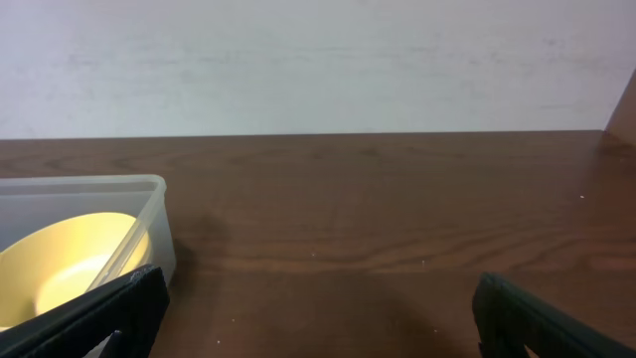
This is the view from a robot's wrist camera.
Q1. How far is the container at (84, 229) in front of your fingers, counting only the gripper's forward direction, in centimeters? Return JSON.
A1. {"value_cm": 17.4}

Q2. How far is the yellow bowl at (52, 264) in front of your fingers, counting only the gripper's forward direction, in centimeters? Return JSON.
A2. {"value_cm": 15.6}

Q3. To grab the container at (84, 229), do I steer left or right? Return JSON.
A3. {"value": "left"}

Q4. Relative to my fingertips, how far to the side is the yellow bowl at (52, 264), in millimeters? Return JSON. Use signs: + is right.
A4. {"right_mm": -238}

